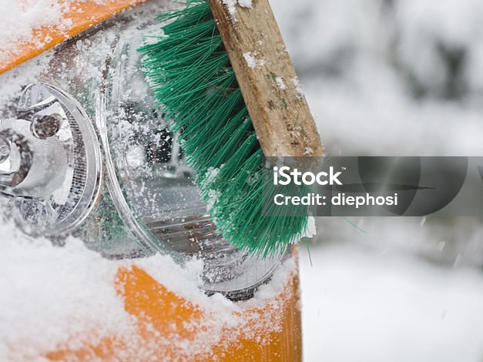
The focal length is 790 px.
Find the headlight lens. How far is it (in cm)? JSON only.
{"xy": [128, 169], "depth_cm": 46.1}
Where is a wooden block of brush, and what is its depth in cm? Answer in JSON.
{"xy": [270, 68], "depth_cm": 47.5}
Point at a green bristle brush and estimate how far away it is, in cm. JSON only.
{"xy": [231, 103], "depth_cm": 49.9}
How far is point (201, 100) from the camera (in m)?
0.495
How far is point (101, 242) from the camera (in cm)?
44.8
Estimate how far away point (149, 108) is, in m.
0.483
